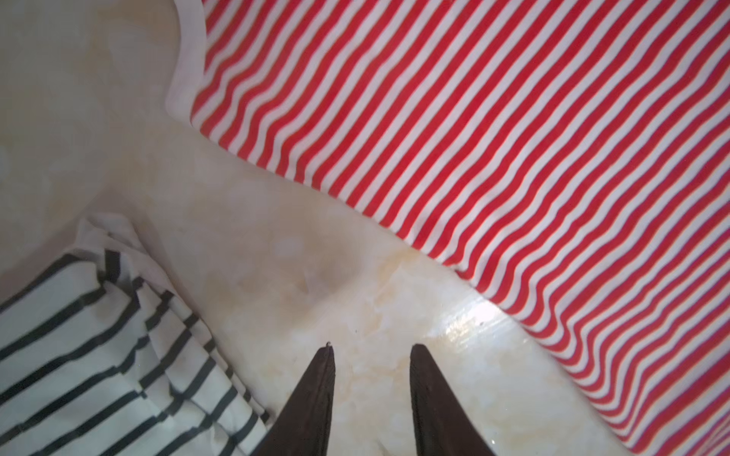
To push the striped fabric at column 521, row 130 off the farther of the photo's left and right edges, which side of it do I poke, right or left?
Answer: right
Does moving the striped fabric at column 521, row 130 to the image centre require decreasing its x-coordinate?
Answer: yes
